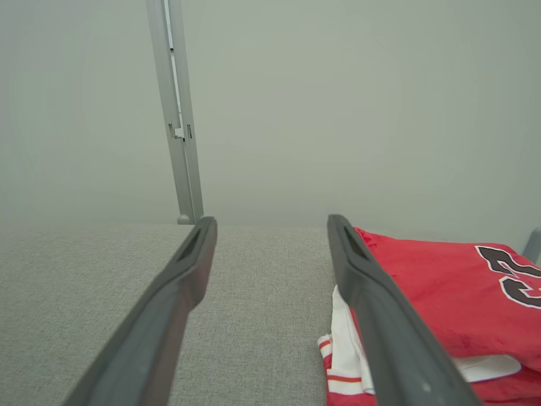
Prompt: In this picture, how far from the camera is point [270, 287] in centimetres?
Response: Point [270, 287] is at a depth of 34.0 centimetres.

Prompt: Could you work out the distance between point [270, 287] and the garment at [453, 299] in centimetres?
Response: The 3D distance between point [270, 287] and the garment at [453, 299] comes to 18.7 centimetres.

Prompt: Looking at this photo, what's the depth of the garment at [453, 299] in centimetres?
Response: The scene depth at the garment at [453, 299] is 24.4 centimetres.

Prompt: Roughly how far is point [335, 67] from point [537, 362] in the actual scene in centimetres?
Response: distance from point [335, 67] to point [537, 362] is roughly 62.6 centimetres

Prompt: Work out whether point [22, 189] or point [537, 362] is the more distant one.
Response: When point [22, 189] and point [537, 362] are compared by camera distance, the farther is point [22, 189].

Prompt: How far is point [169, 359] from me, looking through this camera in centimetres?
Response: The distance from the camera to point [169, 359] is 6.8 centimetres.

